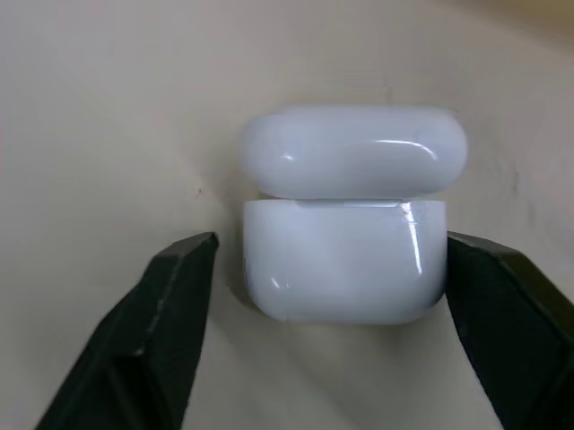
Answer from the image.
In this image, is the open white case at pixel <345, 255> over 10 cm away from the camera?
No.
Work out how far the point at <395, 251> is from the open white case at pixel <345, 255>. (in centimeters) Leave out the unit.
1.2
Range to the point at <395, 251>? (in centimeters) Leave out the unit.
8.1
